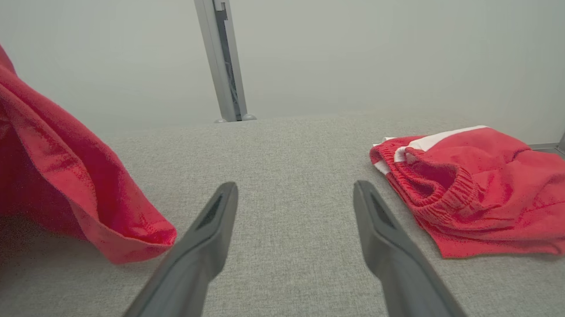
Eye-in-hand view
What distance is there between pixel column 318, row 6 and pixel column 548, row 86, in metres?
0.648 m
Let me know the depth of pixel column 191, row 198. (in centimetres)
28.3 cm
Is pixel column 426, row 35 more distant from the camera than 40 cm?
yes
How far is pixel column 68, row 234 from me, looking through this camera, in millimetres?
250 mm
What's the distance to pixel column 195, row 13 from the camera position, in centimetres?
62.2 cm
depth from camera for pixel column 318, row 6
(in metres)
0.626 m
